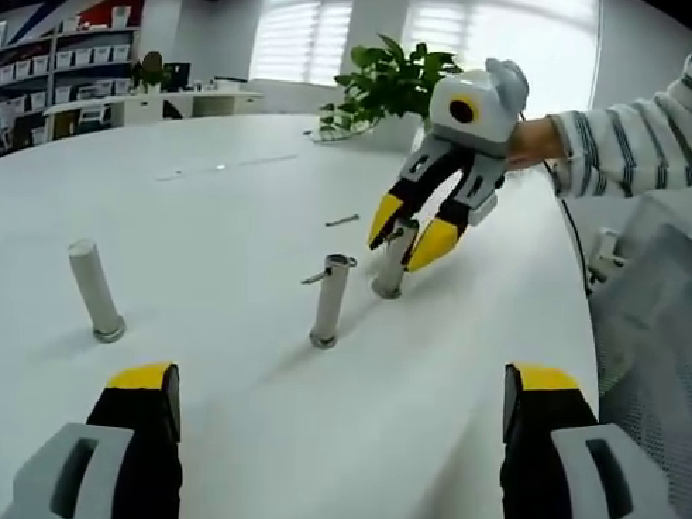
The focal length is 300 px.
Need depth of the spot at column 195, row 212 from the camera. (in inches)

12.0

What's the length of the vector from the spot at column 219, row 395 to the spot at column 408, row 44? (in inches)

114.5

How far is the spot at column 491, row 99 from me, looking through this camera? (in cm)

18.7

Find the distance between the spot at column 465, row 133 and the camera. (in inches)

8.9

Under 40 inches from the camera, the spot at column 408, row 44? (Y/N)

N.

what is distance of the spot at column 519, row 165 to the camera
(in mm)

255

